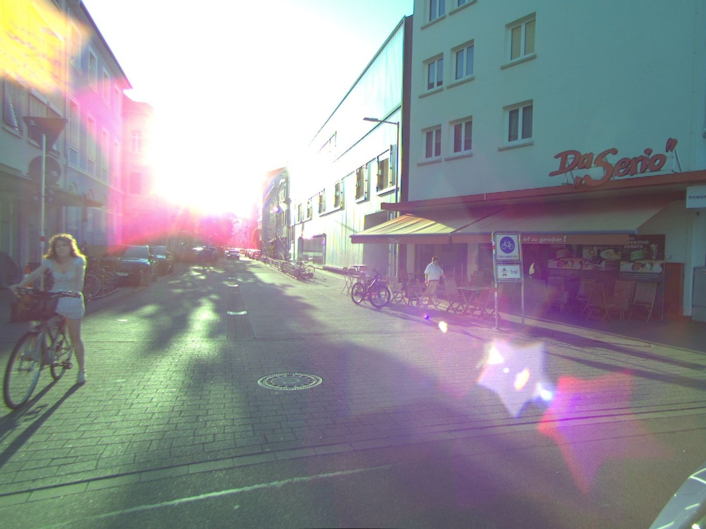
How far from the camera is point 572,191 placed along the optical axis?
1255cm

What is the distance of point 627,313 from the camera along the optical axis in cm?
1179

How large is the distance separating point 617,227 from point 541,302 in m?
5.19

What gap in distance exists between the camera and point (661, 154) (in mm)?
10412

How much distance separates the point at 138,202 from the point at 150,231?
5053mm

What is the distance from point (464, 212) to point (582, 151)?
417cm

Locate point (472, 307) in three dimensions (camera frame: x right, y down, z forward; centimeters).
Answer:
(321, 112, 1177)

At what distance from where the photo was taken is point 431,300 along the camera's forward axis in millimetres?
14006

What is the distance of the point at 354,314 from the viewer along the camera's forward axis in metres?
11.6

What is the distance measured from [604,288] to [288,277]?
63.0ft

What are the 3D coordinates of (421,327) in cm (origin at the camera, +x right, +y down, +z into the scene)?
(152, 134, 972)

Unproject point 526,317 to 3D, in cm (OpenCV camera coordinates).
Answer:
(447, 130, 1131)

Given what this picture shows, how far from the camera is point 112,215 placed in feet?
92.7

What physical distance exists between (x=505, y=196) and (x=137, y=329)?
11041 mm

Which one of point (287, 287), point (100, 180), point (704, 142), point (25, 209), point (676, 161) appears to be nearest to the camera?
point (676, 161)

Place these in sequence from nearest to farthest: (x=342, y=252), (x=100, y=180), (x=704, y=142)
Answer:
(x=704, y=142) → (x=100, y=180) → (x=342, y=252)

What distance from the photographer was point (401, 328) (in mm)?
9628

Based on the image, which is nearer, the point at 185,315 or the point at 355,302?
the point at 185,315

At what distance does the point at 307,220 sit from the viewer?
43.4 meters

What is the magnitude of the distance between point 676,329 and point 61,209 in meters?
22.4

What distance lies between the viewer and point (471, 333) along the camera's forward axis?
8.93 meters

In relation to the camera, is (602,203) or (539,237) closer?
(539,237)

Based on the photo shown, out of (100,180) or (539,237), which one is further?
(100,180)
